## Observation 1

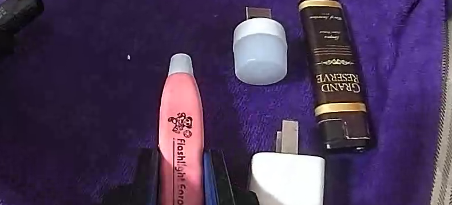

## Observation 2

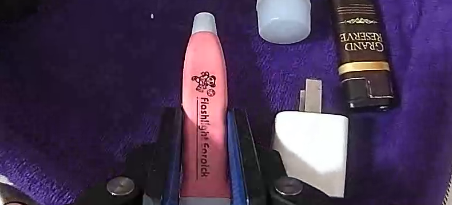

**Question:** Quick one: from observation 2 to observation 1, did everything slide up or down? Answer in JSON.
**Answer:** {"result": "down"}

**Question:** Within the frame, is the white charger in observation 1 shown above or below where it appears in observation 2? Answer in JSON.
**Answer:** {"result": "below"}

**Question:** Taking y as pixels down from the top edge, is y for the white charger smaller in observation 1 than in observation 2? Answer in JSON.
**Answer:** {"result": "no"}

